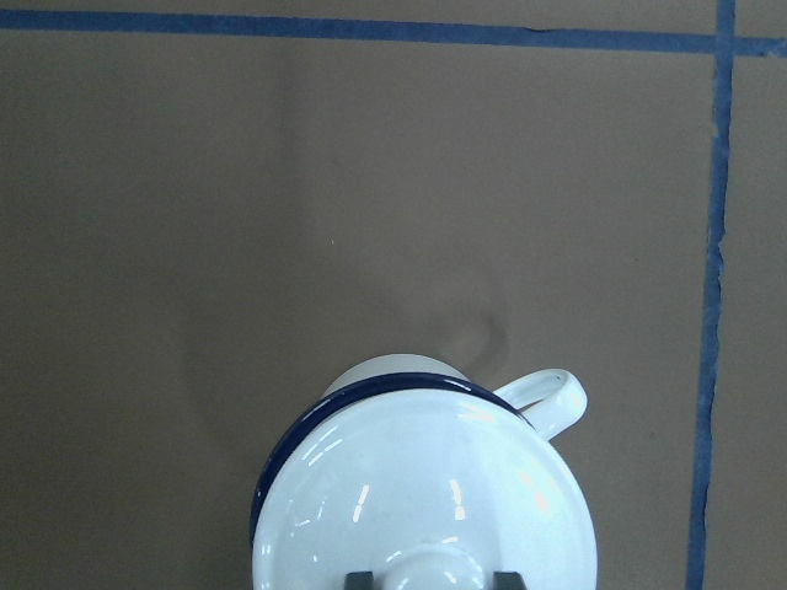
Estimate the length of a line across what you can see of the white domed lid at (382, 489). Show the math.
Real span ≈ 8.7 cm
Endpoints: (267, 489), (578, 489)
Apparent span = 578 - 267 = 311 px
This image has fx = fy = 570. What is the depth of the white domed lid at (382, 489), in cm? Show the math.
Depth = focal length · real span / apparent span = 570 · 8.7 / 311 = 15.9 cm
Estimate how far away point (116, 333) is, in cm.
29.3
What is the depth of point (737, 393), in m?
0.303
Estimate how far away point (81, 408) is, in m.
0.294
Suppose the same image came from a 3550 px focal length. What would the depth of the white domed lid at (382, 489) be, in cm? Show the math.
Depth = focal length · real span / apparent span = 3550 · 8.7 / 311 = 99.3 cm
